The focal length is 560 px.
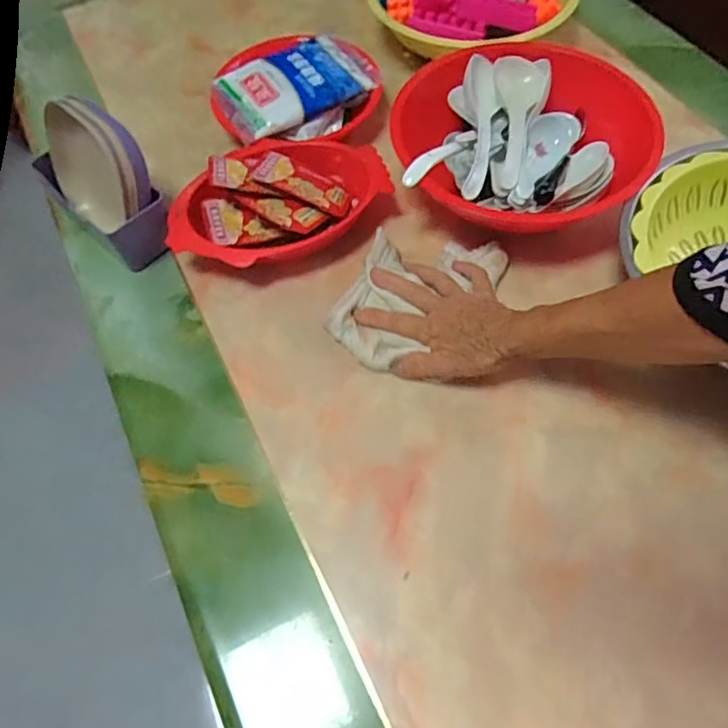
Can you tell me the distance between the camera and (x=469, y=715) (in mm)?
371

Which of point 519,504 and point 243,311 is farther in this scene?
point 243,311

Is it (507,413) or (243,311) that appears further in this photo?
(243,311)

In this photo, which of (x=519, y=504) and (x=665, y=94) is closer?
(x=519, y=504)

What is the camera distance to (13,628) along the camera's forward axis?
85.4 centimetres

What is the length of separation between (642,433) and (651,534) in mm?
82

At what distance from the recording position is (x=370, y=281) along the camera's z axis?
526 mm

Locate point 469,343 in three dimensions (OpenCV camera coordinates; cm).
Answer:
(8.5, -1.7, 44.9)

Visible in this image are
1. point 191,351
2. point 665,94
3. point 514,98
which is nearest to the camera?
point 191,351

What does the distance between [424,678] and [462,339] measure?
0.25 m

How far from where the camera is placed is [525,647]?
15.19 inches

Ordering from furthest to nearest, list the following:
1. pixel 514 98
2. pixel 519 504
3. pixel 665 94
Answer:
pixel 665 94 → pixel 514 98 → pixel 519 504

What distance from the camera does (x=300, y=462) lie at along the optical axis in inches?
18.18

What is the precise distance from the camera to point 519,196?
49.5cm

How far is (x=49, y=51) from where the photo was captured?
71.6 centimetres

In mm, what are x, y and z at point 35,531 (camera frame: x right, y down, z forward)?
(-536, 273, 915)

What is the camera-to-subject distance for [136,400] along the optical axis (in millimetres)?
496

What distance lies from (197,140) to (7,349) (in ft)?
1.75

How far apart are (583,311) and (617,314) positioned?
2.6 centimetres

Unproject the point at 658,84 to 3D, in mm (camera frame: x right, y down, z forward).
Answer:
(344, -327, 655)

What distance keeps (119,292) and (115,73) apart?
348mm

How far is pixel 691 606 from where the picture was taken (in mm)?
390

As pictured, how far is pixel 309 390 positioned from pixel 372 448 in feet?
0.26
